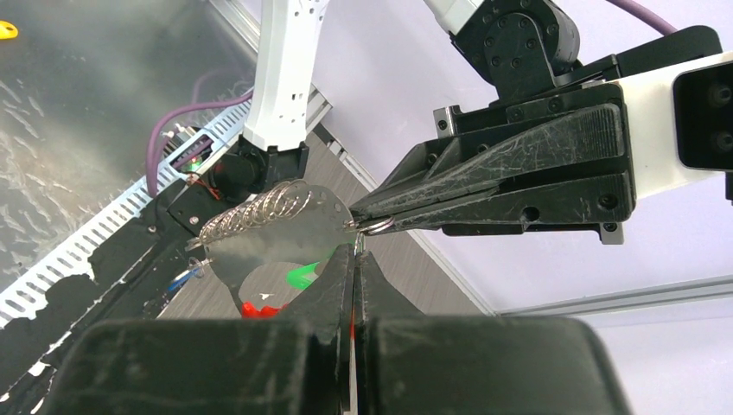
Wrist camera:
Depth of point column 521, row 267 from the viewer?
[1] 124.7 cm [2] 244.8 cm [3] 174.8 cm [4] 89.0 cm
[4]
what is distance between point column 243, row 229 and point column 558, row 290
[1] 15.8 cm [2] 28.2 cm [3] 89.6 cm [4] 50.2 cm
[3]
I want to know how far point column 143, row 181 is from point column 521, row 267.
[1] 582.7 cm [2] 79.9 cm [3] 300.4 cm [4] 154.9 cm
[2]
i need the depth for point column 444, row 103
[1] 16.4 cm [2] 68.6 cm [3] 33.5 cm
[2]
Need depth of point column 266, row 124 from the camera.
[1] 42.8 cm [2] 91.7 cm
[1]
